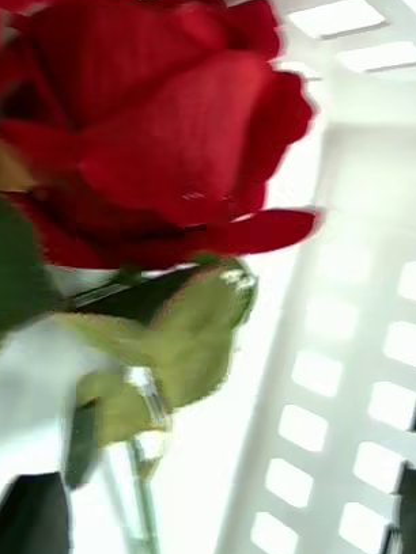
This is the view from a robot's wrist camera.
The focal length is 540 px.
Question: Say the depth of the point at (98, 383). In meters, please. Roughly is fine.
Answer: 0.19 m

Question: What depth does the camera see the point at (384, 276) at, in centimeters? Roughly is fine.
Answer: 23 cm

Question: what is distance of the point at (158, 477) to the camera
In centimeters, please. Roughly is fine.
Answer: 23 cm

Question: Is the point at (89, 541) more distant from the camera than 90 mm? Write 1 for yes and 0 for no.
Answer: 1

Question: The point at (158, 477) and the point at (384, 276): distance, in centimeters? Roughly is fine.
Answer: 13 cm

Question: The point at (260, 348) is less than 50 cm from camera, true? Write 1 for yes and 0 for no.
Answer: 1

